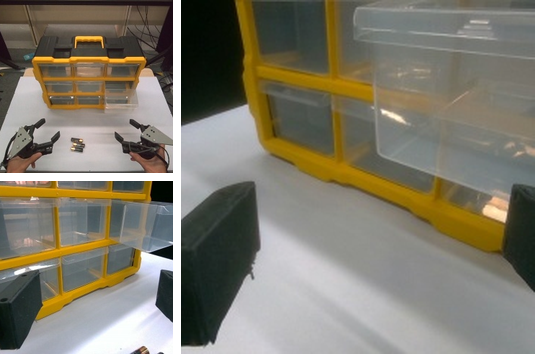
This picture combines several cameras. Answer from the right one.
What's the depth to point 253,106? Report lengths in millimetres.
I'd say 407 millimetres.

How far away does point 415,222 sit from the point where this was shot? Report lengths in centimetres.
The depth is 31.3 centimetres.

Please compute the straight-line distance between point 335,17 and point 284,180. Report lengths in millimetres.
I'd say 188 millimetres.

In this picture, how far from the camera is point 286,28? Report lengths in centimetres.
Approximately 33.7 centimetres.

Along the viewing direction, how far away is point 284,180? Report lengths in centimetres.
About 38.2 centimetres from the camera.

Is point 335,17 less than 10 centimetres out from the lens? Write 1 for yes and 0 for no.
0

